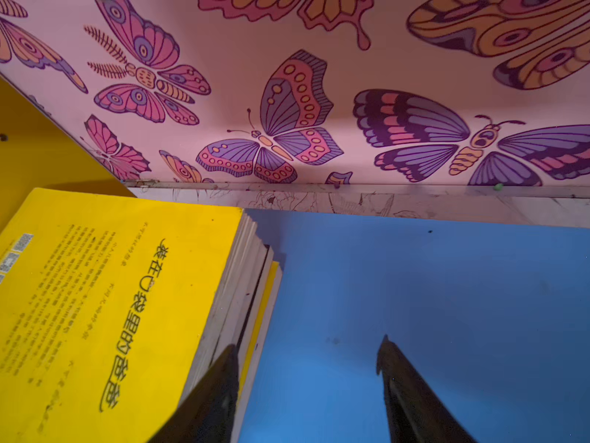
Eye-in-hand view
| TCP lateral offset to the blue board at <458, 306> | Right by 10.6 cm. |
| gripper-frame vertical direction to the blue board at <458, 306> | Down. |
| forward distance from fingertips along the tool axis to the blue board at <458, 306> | 7.1 cm. |
